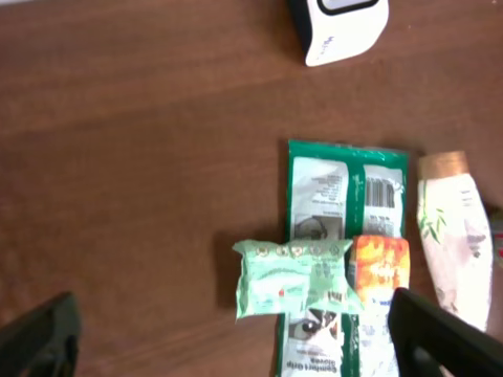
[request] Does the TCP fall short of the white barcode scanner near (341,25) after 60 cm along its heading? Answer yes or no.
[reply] no
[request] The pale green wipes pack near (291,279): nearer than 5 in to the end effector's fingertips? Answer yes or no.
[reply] no
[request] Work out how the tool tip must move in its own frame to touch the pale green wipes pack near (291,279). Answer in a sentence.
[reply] It's 5.5 cm to the right, 15.3 cm down and 18.9 cm forward.
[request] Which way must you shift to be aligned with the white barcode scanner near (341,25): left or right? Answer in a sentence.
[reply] For alignment with the white barcode scanner near (341,25), the direction of travel is right.
